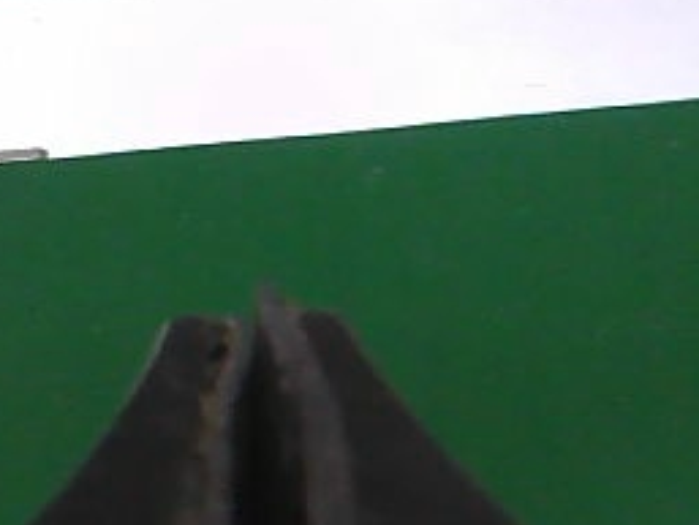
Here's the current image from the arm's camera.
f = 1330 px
Depth of the spot at x=496, y=227 minus depth of the spot at x=281, y=341 in m? Roughly is fine.
Answer: about 0.28m
So which is further, the spot at x=270, y=346 or the spot at x=523, y=474?
Answer: the spot at x=523, y=474
The spot at x=523, y=474 is how far from the spot at x=4, y=243 in m? Roughly is fine.
Answer: about 0.15m
What's the distance to the spot at x=444, y=368 from the camera position in m? Roughly is fine.
Answer: about 0.35m
Guess how far the spot at x=4, y=243 is from the lens. [m] Roughly is fine.
Answer: about 0.37m
